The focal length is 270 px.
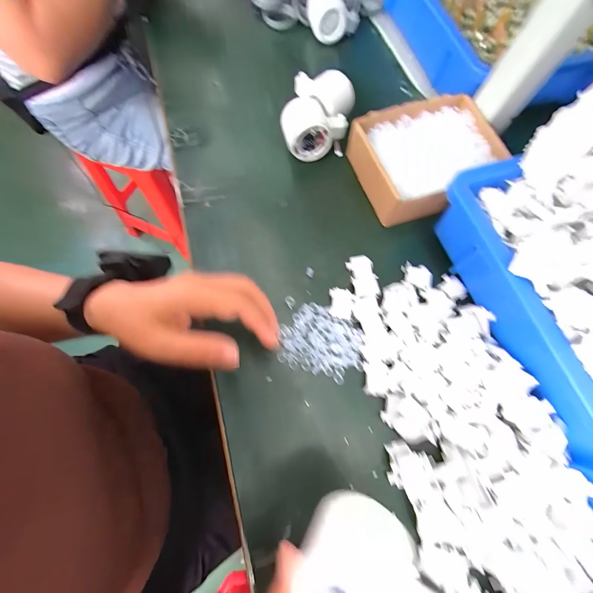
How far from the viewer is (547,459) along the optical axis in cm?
24.7

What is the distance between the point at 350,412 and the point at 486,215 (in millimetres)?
248

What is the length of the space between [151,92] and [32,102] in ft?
0.750

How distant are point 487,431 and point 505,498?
0.053 metres

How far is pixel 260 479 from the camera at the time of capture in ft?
0.878

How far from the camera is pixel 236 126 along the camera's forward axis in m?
0.461

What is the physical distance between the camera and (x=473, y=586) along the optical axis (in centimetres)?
22.8

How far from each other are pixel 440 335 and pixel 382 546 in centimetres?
20.7

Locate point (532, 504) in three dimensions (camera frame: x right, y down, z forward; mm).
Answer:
(206, 182, 237)

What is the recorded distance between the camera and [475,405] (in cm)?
26.6

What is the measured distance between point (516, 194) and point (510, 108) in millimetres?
145

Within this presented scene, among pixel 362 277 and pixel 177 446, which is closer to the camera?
pixel 362 277

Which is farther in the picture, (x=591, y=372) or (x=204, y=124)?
(x=204, y=124)

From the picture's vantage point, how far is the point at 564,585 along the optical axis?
229mm

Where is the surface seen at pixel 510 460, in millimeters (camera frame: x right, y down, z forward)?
(194, 149, 246)

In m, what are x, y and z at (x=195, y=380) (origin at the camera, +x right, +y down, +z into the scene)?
(-0.148, 0.124, 0.398)

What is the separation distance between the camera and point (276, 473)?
0.271 m

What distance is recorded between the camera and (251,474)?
270mm

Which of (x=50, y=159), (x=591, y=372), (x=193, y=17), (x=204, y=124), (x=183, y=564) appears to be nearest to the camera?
(x=591, y=372)

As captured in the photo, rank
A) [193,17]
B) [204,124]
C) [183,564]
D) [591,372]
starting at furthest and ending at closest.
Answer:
[193,17] → [204,124] → [183,564] → [591,372]

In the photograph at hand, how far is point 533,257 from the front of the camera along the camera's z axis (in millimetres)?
244

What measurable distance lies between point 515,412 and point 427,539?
0.468 ft
